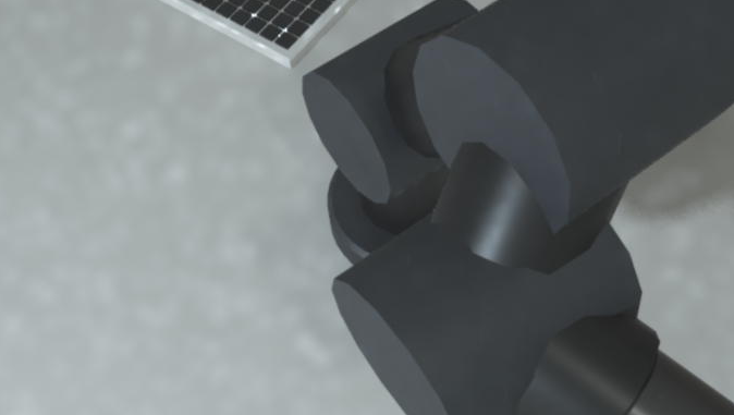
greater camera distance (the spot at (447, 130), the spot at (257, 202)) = the spot at (257, 202)
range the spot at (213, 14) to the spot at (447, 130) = 460 millimetres
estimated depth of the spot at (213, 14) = 719 millimetres
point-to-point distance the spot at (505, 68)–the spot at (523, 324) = 105 millimetres
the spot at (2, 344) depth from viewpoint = 565 millimetres
